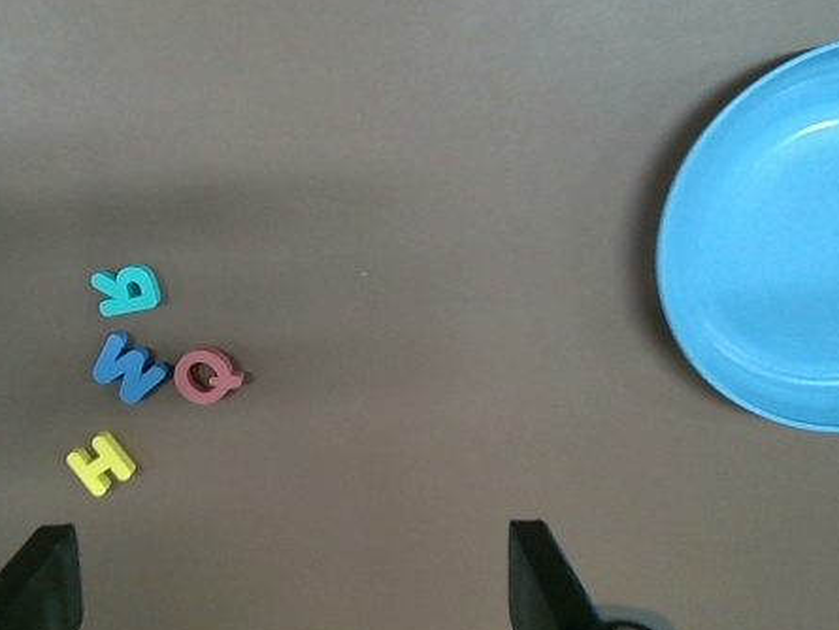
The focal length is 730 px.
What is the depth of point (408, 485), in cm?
42.8
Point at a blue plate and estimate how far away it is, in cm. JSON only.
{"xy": [802, 217], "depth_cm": 36.8}
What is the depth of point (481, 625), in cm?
44.6
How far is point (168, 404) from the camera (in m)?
0.43
